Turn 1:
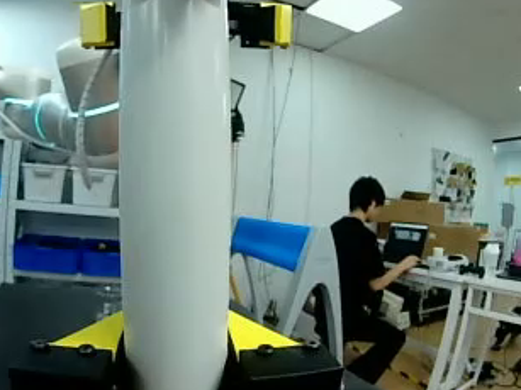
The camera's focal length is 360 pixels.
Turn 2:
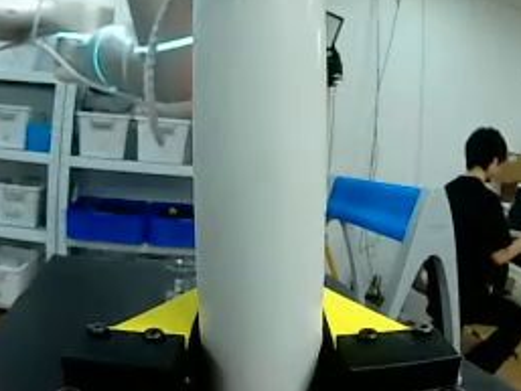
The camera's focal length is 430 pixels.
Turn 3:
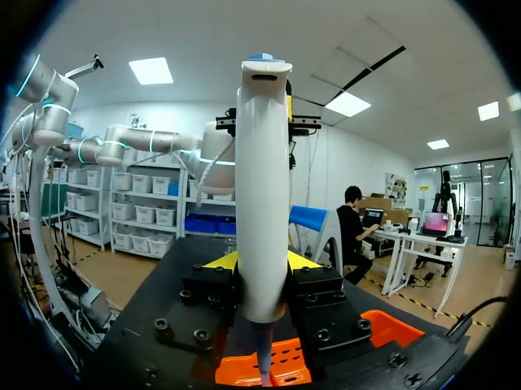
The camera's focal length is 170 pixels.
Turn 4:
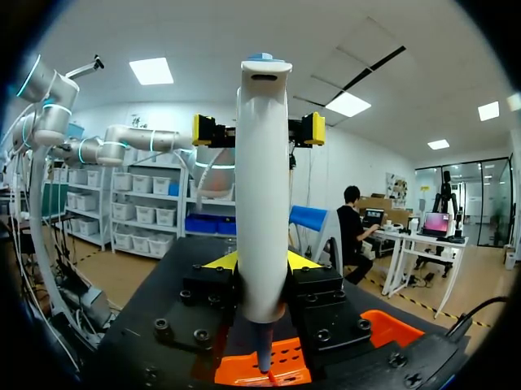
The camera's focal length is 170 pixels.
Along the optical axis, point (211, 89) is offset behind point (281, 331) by 2.0 metres.
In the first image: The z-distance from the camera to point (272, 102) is 3.2 metres.
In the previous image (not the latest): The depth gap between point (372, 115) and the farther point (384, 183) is 1.2 metres.
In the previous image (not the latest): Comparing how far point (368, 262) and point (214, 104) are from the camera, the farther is point (214, 104).
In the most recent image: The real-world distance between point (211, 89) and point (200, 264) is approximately 2.5 metres.
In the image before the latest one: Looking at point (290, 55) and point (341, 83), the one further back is point (341, 83).
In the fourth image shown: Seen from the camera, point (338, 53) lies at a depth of 1.3 metres.
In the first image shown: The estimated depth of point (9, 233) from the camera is 1.7 metres.
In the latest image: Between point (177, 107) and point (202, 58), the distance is 1.3 metres.
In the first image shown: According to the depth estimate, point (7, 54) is 2.1 metres from the camera.
